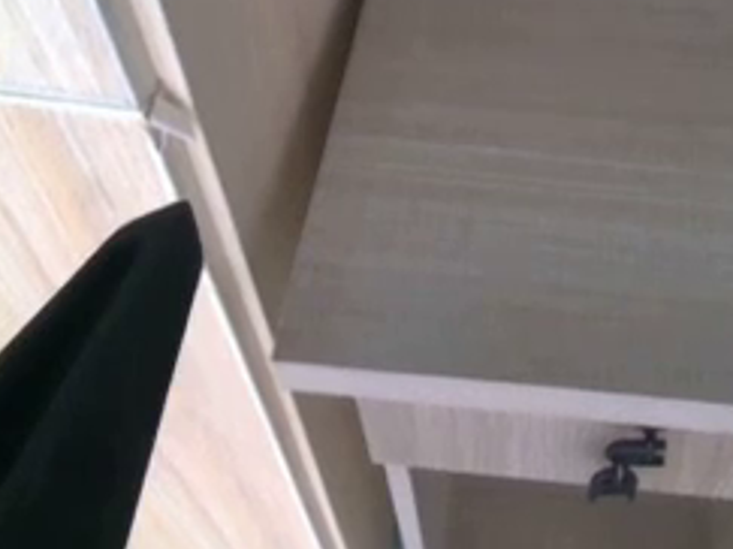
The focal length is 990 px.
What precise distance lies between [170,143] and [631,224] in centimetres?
21.5

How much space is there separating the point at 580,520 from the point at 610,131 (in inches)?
23.21

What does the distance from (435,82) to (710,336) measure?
0.20m

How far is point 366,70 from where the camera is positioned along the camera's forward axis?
53.4 centimetres

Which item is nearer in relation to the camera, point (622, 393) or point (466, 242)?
point (622, 393)

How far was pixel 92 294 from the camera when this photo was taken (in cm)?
11.2

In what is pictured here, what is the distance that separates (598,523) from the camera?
3.221ft

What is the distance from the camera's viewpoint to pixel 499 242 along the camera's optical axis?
0.47 meters

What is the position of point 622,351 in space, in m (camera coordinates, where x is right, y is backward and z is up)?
(0.113, -0.428, -0.034)

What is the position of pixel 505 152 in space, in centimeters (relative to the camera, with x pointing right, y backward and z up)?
(7.1, -49.7, 6.1)

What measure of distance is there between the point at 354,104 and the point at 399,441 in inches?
7.11

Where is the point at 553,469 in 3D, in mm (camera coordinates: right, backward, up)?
(100, -521, -104)

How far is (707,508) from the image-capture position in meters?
0.97

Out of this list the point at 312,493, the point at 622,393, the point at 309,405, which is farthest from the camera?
the point at 312,493

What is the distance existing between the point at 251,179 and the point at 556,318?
0.517 ft

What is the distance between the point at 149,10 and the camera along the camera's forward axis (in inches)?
14.02

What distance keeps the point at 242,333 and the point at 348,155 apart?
4.11 inches

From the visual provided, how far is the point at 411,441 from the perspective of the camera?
1.740 feet

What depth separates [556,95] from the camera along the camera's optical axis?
0.52m

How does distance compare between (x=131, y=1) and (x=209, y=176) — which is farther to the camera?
(x=209, y=176)

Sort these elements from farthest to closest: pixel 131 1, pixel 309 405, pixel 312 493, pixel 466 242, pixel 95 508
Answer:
pixel 312 493 > pixel 309 405 > pixel 466 242 > pixel 131 1 > pixel 95 508

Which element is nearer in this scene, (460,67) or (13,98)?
(13,98)

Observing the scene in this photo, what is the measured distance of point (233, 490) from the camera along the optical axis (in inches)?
28.52
